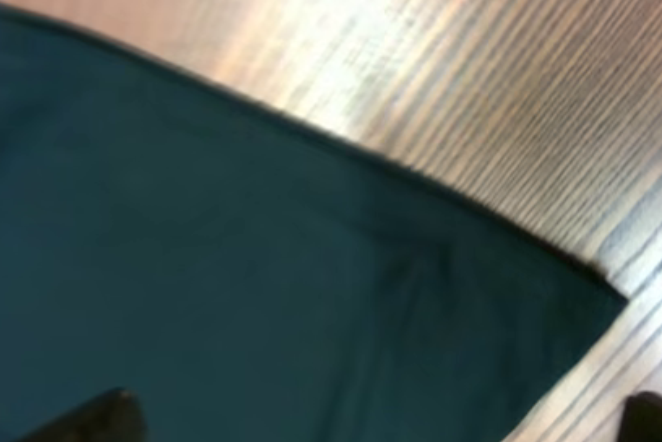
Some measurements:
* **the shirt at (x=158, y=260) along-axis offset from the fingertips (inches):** 5.9
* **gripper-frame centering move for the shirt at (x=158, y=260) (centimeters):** left: 10.7 / down: 4.9
